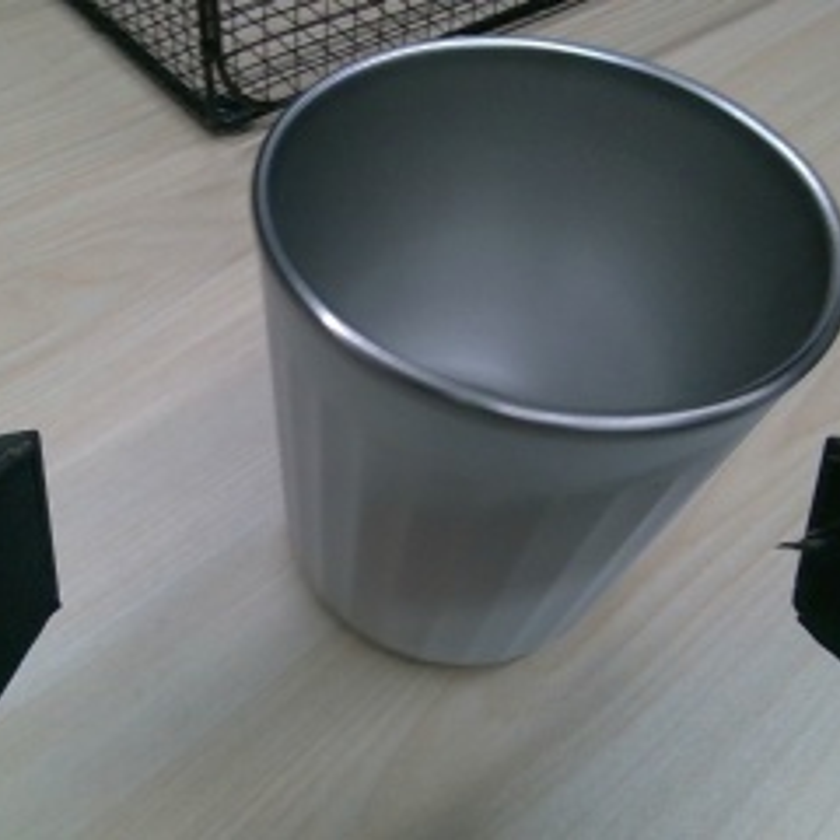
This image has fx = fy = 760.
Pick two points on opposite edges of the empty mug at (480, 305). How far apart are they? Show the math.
Physical size ~ 8.5 cm
Opposite edges: (280, 118), (687, 498)
Size in the image = sqrt((687 - 280)**2 + (498 - 118)**2) = 557 px
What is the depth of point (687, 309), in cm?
14.5
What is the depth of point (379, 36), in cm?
32.6
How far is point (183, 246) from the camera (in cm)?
24.7
